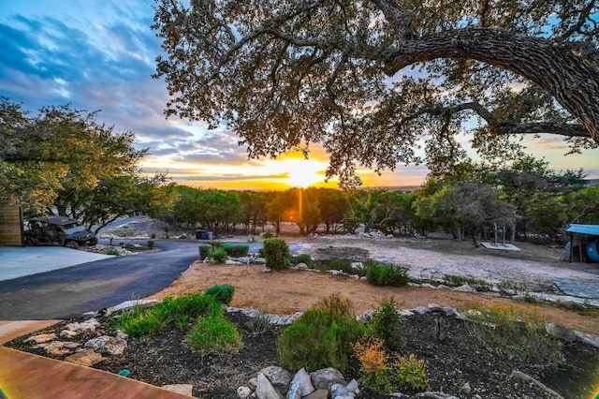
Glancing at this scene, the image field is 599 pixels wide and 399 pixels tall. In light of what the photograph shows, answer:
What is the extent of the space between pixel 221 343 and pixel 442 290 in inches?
259

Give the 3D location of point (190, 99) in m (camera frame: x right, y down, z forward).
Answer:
(-2.22, -2.03, 5.35)

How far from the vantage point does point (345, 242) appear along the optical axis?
75.2 feet

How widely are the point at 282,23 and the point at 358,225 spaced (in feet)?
117

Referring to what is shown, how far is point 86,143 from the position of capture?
37.8ft

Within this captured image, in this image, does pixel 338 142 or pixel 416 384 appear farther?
pixel 338 142

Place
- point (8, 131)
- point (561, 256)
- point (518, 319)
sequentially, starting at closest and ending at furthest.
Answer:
point (518, 319), point (8, 131), point (561, 256)

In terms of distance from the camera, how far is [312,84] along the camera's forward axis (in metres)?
6.29

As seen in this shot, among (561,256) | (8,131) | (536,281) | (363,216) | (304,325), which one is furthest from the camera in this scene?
(363,216)

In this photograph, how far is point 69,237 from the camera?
14.9 metres

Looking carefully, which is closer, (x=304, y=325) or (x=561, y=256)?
(x=304, y=325)

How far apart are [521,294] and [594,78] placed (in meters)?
6.68

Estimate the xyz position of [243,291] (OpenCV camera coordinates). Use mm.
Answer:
(-1489, 2465, 7016)

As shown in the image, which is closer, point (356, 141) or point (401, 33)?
point (401, 33)

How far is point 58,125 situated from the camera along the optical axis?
36.4 feet

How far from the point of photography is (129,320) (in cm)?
399

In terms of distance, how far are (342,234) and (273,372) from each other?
30.8 metres

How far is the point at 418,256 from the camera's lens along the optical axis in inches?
647

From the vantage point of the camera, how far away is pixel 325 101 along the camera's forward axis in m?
5.73

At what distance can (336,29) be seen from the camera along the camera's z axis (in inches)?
172

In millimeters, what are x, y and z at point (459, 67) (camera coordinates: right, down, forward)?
(3490, -2876, 5738)

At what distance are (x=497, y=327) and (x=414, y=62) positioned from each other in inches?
163

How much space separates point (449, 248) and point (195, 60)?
21.1m
